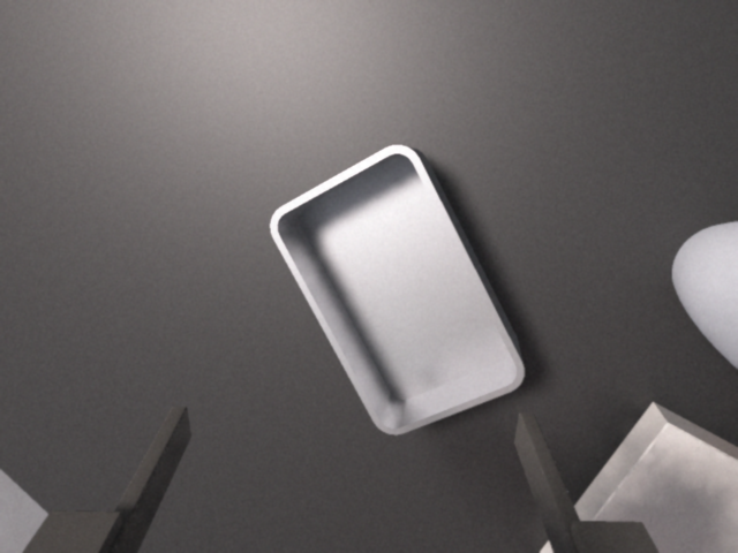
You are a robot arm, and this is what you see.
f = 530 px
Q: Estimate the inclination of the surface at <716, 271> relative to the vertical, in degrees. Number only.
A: 3
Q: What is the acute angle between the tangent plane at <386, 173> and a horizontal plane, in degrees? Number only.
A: 0
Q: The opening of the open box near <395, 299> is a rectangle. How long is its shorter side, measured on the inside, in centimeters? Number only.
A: 7.0
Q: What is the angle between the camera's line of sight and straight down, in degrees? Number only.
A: 17
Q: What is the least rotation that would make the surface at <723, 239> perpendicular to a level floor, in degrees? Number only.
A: 5
